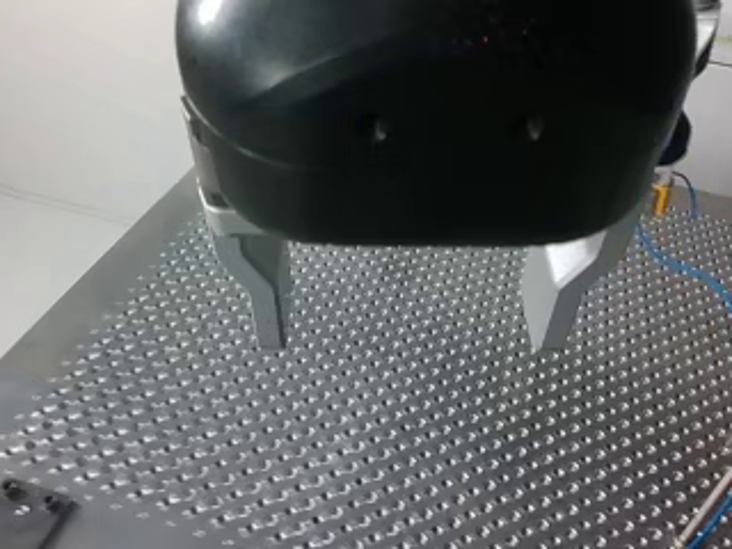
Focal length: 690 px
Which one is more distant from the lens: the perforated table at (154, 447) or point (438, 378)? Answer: point (438, 378)
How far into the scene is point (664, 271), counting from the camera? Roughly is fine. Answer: approx. 30 in
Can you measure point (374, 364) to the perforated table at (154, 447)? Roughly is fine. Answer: approx. 8 in
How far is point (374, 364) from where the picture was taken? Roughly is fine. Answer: approx. 23 in
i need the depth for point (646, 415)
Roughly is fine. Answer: approx. 23 in
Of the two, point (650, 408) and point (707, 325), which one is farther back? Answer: point (707, 325)
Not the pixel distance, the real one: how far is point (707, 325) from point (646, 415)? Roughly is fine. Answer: approx. 6 in
